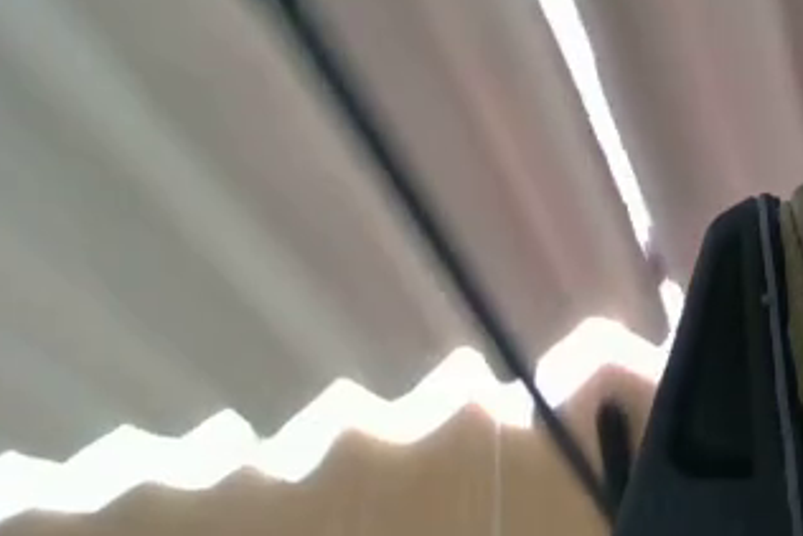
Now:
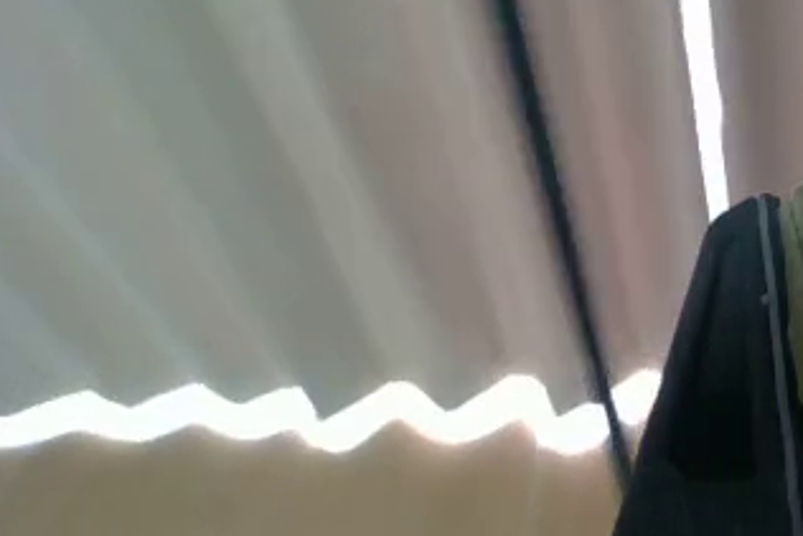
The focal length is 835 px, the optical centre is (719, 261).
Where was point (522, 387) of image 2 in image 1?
[459, 368]
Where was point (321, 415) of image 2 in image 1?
[261, 438]
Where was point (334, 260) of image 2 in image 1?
[228, 284]
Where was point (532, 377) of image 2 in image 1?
[471, 350]
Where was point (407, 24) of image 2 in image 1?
[230, 29]
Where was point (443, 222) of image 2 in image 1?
[331, 225]
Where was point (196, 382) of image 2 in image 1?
[122, 427]
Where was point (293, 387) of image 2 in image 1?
[225, 413]
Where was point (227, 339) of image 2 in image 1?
[140, 380]
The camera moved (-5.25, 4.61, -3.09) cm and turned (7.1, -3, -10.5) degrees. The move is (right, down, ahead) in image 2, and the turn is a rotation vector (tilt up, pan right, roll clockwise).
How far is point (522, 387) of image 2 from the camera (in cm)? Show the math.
In image 1: (459, 368)
Lens distortion: small
Without the rotation = (459, 368) rotated by (-7.1, 3, 10.5) degrees = (477, 426)
Parallax in x = 477 - 522 = -45 px
Pixels from centre = 477 - 719 = -242 px
Depth = (focal length * move right - pixels from centre * move ahead) / parallax = (835 * (-5.25) - (-242) * (-3.09)) / (-45) = (-4383.75 - 747.78) / (-45) = -5131.53 / (-45) = 114.0 cm
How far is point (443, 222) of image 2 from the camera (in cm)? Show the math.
In image 1: (331, 225)
Lens distortion: small
Without the rotation = (331, 225) rotated by (-7.1, 3, 10.5) degrees = (387, 263)
Parallax in x = 387 - 443 = -56 px
Pixels from centre = 387 - 719 = -332 px
Depth = (focal length * move right - pixels from centre * move ahead) / parallax = (835 * (-5.25) - (-332) * (-3.09)) / (-56) = (-4383.75 - 1025.88) / (-56) = -5409.63 / (-56) = 96.6 cm
